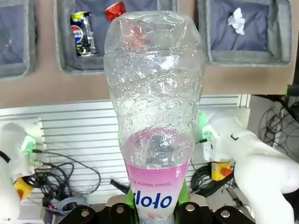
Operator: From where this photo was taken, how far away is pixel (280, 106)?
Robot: 1.811m
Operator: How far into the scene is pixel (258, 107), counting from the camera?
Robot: 1.785m
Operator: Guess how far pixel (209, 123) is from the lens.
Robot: 0.850m
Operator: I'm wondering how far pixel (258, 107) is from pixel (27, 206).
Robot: 1.825m
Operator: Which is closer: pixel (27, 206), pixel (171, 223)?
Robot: Pixel (171, 223)
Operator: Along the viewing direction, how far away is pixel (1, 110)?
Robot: 0.697m
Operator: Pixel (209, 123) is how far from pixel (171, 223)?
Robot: 0.764m
